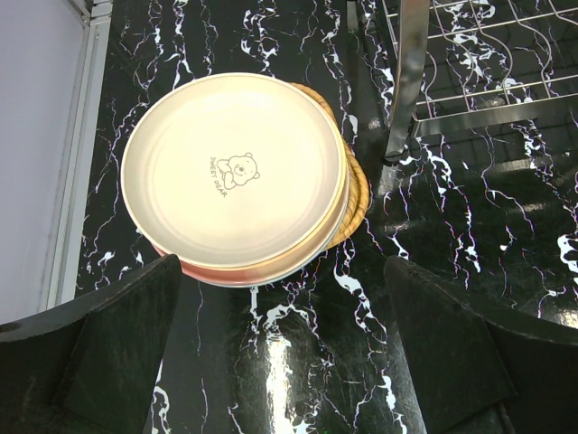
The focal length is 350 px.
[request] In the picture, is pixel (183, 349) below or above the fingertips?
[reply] In the picture, pixel (183, 349) is below the fingertips.
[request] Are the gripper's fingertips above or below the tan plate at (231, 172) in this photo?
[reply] The gripper's fingertips appear below the tan plate at (231, 172) in the photo.
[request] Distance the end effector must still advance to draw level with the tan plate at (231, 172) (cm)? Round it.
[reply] I'd say 17 cm.
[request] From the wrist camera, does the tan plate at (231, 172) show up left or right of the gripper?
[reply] Pretty sure it's left.
